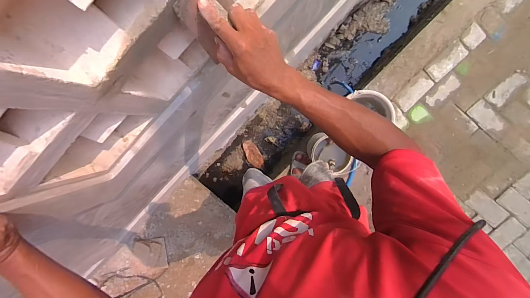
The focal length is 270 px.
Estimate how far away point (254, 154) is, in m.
1.72
